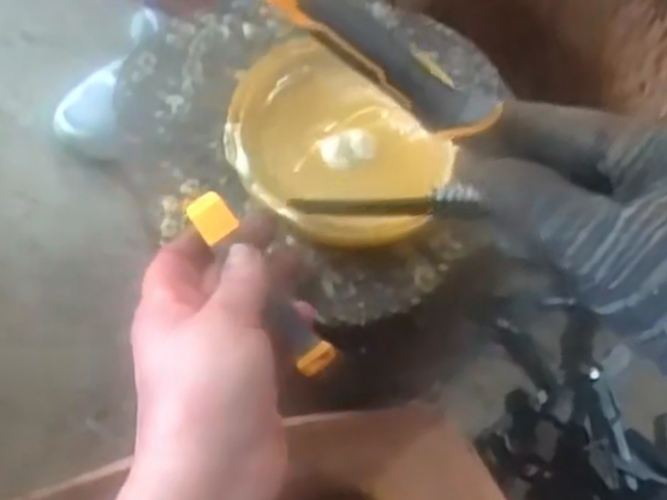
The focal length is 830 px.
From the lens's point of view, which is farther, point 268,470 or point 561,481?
point 561,481

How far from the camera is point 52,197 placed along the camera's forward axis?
0.853 meters

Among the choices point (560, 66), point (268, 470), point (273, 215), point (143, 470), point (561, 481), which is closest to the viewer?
point (143, 470)

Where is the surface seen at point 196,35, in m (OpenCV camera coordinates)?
(-0.084, -0.132, 0.510)

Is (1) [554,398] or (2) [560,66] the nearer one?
(1) [554,398]

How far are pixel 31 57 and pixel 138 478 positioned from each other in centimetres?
75.0

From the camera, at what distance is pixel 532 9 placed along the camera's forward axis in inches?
32.90

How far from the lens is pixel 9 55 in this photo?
93.6cm

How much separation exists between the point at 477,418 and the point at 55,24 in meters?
0.639

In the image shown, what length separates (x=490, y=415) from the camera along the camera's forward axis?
0.723 m

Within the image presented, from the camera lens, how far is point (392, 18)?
515 mm

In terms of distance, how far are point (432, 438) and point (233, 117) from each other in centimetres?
23.1

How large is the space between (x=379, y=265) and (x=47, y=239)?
498 millimetres

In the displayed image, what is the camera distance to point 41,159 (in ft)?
2.867

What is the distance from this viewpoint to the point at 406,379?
501 mm

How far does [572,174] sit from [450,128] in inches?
2.04

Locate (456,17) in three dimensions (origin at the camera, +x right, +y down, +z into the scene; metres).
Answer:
(0.132, -0.249, 0.889)

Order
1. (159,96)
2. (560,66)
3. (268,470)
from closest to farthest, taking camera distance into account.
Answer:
(268,470)
(159,96)
(560,66)

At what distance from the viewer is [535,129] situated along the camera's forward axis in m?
0.334

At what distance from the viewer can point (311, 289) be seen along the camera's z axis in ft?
1.412

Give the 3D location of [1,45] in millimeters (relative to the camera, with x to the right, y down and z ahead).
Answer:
(-375, -232, 943)

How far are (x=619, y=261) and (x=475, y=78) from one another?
0.219m

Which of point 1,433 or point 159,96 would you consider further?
point 1,433
